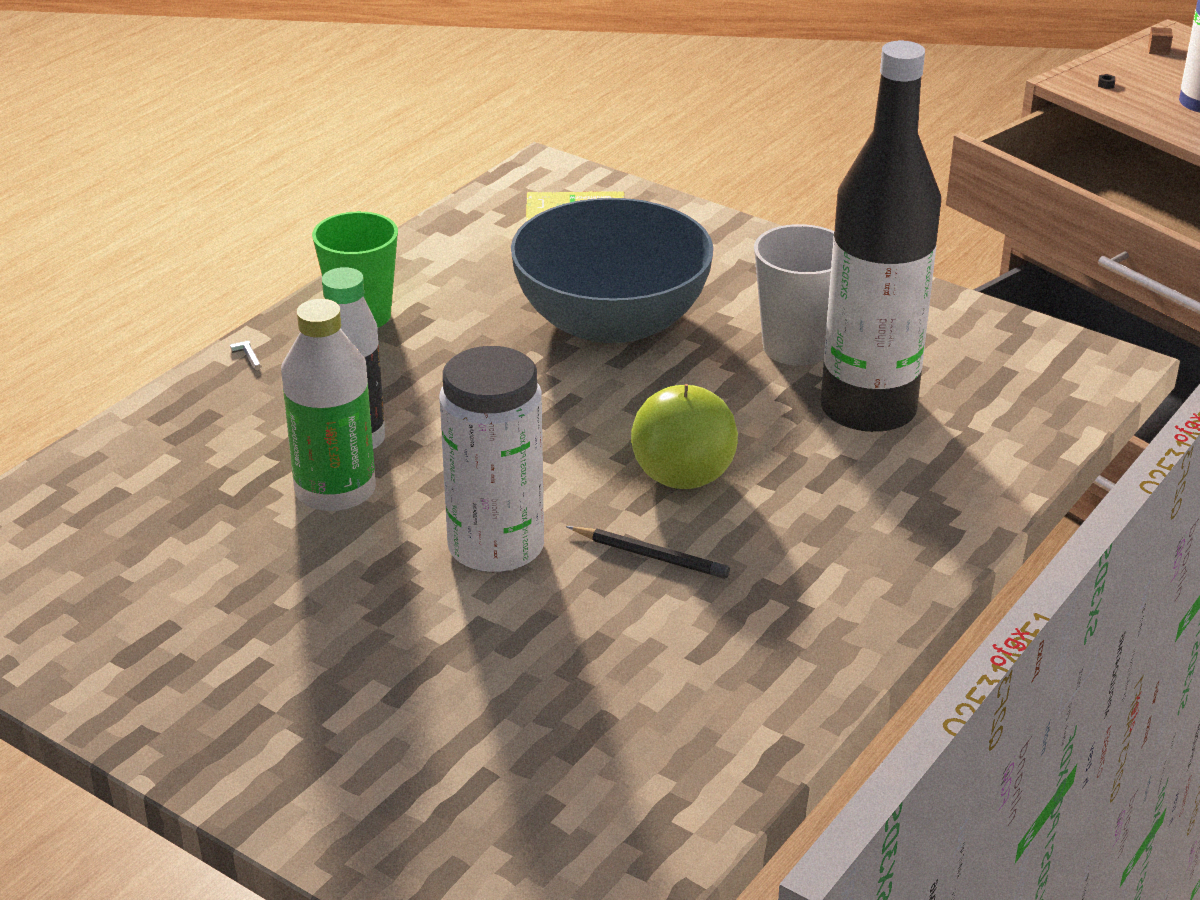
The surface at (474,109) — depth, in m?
3.61
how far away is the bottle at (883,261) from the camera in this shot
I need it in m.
1.46
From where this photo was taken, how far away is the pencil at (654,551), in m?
1.42
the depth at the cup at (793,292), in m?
1.58
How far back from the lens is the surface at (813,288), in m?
1.57
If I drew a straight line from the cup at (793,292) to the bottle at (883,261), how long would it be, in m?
0.13
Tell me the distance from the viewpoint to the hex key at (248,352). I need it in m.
1.63
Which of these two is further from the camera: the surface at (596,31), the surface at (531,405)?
surface at (596,31)
